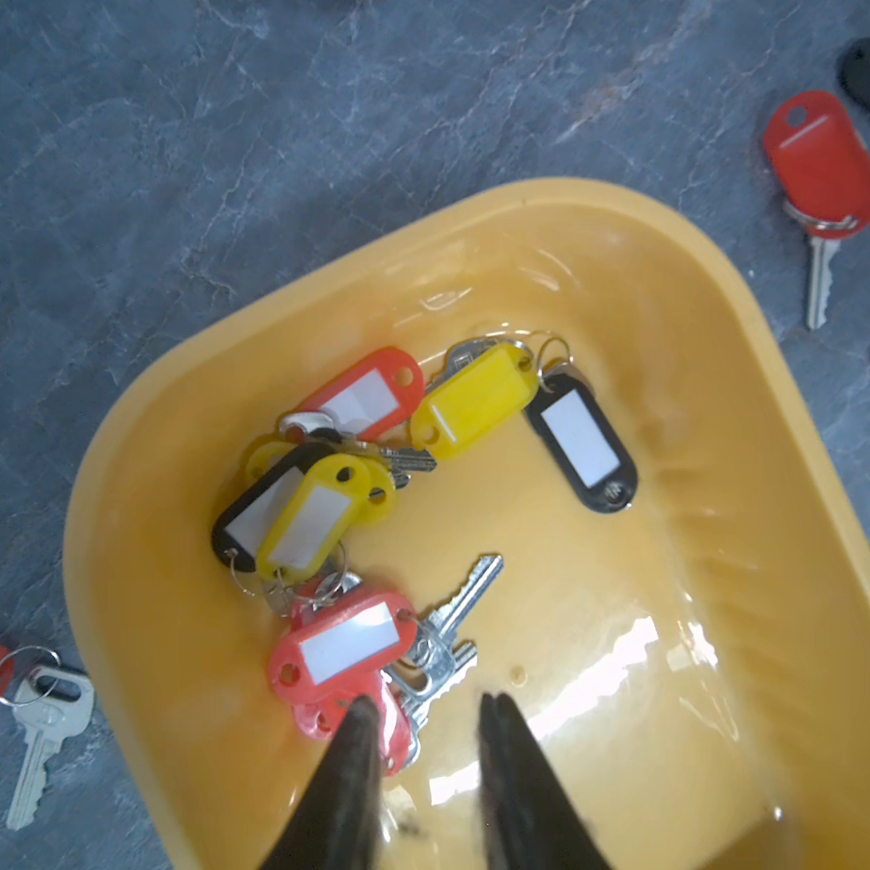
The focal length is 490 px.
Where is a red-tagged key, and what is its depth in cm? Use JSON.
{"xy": [373, 396], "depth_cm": 15.6}
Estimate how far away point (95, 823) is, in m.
0.166
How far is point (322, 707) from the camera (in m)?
0.156
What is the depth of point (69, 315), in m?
0.168
